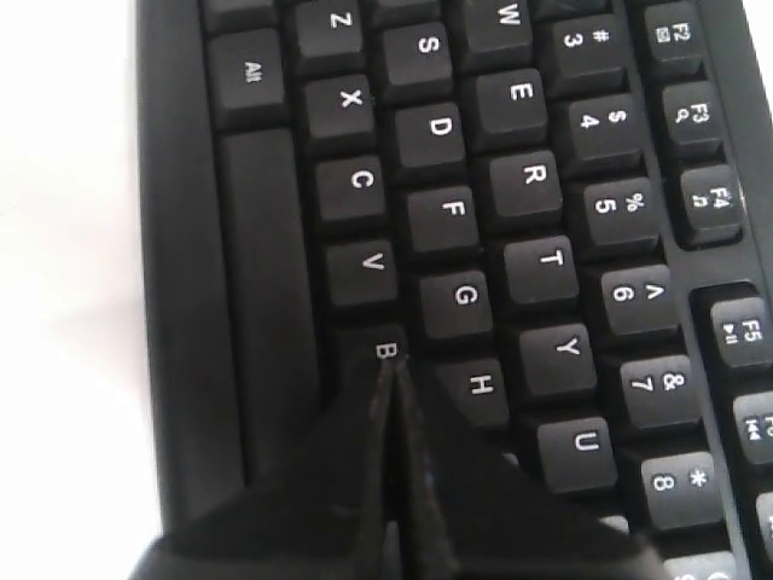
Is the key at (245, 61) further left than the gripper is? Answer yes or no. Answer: yes
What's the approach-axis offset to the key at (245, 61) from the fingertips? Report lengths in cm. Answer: about 4.1 cm
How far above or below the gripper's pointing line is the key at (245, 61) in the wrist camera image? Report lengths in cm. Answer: 7.0 cm up
